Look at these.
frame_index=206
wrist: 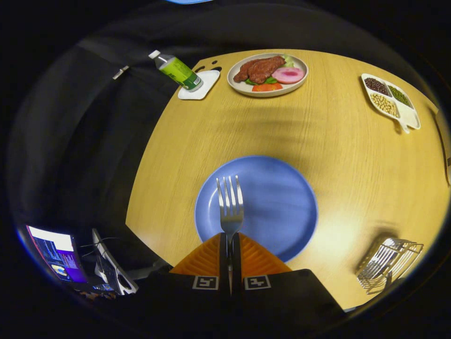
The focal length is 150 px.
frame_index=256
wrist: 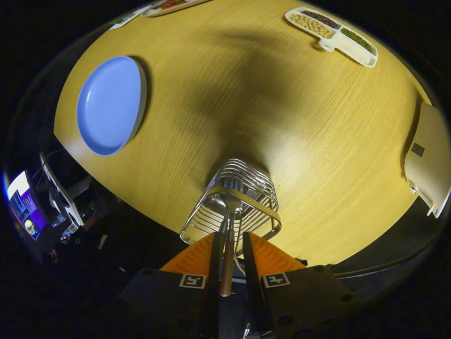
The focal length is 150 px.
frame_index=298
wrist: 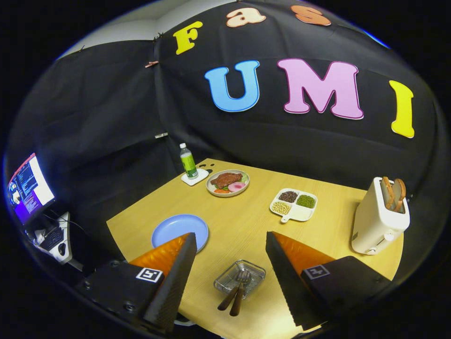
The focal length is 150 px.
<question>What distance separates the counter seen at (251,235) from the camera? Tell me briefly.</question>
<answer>The counter seen at (251,235) sits 43.0 centimetres from the camera.</answer>
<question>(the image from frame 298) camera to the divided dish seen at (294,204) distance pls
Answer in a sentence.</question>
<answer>By my estimate, the divided dish seen at (294,204) is 50.7 centimetres from the camera.</answer>
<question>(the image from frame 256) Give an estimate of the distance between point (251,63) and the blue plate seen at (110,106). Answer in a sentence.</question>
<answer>The straight-line distance between point (251,63) and the blue plate seen at (110,106) is 24.6 centimetres.</answer>
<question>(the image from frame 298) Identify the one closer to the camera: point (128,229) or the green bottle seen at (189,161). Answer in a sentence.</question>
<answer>Between point (128,229) and the green bottle seen at (189,161), the one that comes first in depth is point (128,229).</answer>
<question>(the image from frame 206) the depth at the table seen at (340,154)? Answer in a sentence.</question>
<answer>Looking through the camera, the table seen at (340,154) is about 20.2 centimetres away.</answer>
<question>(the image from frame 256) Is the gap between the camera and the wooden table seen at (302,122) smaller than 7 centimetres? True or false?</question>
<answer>False</answer>
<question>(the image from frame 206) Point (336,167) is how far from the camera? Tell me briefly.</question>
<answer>Measured from the camera, point (336,167) is 20.1 centimetres away.</answer>
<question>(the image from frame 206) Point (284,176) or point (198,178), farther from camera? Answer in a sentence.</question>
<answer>Of the pair point (284,176) and point (198,178), the one farther out is point (198,178).</answer>
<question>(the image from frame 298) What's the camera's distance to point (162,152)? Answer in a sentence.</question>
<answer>The estimated depth of point (162,152) from the camera is 113.7 centimetres.</answer>
